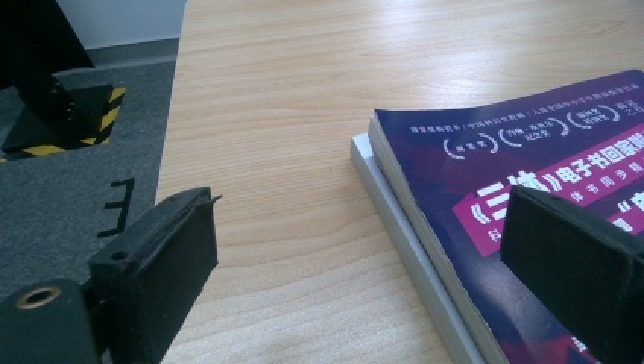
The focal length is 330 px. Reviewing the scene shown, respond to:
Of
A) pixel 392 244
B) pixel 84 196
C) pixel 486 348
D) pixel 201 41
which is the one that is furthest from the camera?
pixel 84 196

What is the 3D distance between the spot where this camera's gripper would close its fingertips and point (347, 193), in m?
0.077

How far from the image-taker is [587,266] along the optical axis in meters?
0.068

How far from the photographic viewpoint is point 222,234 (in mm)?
177

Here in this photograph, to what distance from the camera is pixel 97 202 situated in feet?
3.177

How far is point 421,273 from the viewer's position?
146mm

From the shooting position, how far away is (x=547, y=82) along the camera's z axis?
24.9cm

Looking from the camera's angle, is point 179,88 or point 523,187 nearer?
point 523,187

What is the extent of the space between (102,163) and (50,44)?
0.405 metres

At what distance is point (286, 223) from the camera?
0.588ft

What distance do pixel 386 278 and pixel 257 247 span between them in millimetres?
67

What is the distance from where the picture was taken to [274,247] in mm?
170

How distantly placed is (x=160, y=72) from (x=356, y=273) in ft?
4.812

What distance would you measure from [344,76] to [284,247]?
15.4 centimetres

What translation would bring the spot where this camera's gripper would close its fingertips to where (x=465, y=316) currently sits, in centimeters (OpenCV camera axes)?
(4.5, 4.4, 1.2)

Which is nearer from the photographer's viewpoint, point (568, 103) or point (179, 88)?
point (568, 103)

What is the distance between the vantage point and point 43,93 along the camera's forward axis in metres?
1.035

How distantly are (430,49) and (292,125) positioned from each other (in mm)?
147

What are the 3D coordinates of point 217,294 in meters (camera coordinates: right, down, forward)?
(-0.050, 0.054, 0.156)

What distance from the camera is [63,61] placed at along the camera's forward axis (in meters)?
1.081

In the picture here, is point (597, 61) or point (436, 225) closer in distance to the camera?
point (436, 225)

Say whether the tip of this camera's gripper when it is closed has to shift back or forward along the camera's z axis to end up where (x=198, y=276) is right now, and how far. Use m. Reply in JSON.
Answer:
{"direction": "back", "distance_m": 0.031}

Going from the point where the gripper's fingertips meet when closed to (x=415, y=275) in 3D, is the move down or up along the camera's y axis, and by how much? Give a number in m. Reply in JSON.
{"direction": "down", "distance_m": 0.036}

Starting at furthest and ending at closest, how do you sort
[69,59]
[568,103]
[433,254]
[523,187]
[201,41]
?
[69,59] → [201,41] → [568,103] → [433,254] → [523,187]

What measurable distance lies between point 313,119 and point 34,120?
1.349 metres

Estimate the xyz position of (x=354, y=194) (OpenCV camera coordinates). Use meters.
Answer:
(0.018, 0.007, 0.189)

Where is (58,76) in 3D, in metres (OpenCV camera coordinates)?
(-1.107, -0.443, 1.369)
